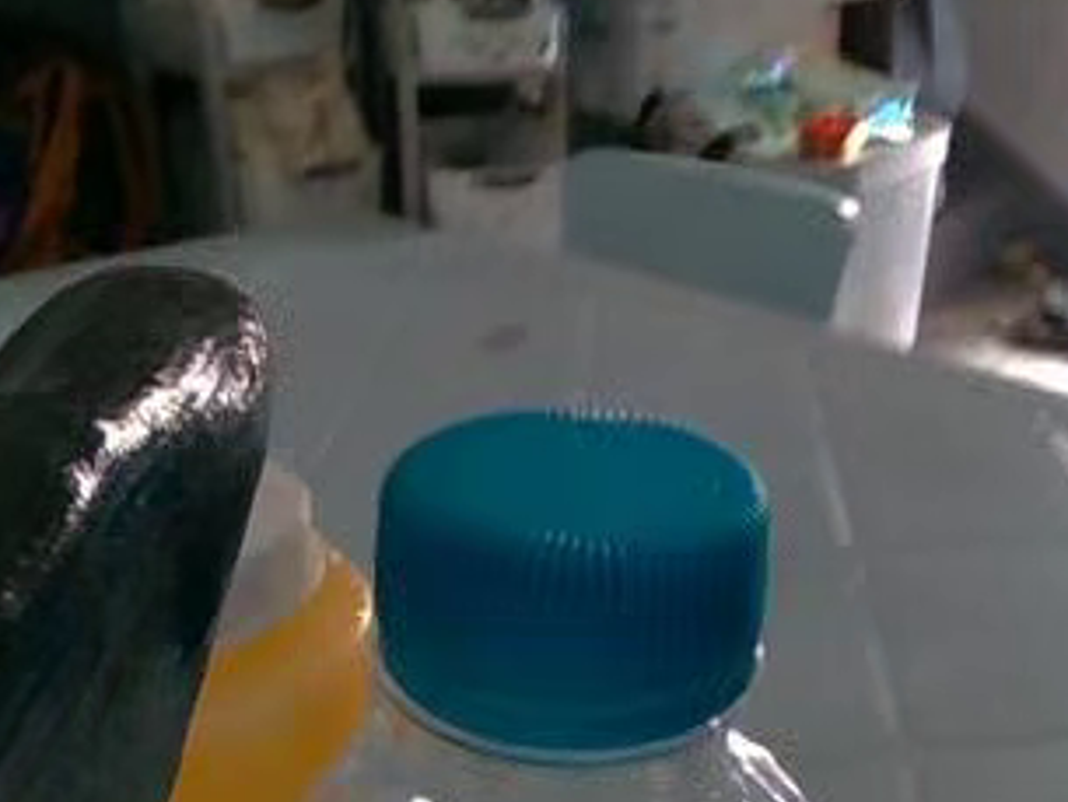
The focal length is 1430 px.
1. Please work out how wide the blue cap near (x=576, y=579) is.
3.0 cm
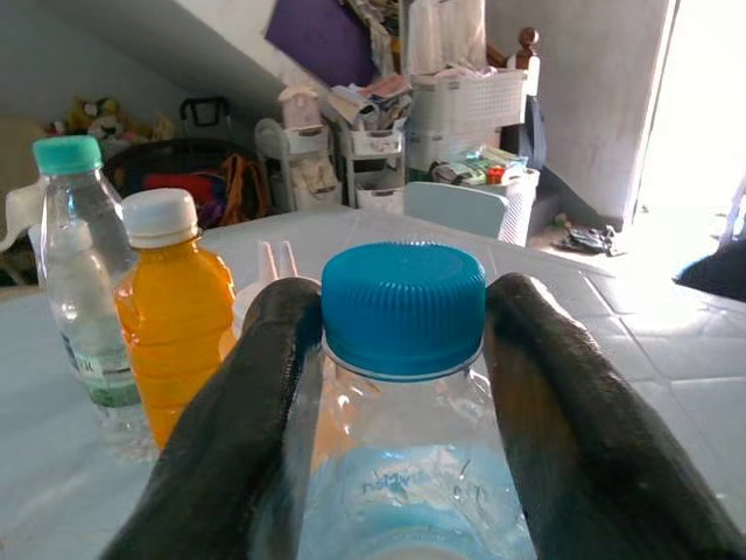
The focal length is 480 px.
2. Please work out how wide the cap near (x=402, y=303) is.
3.1 cm
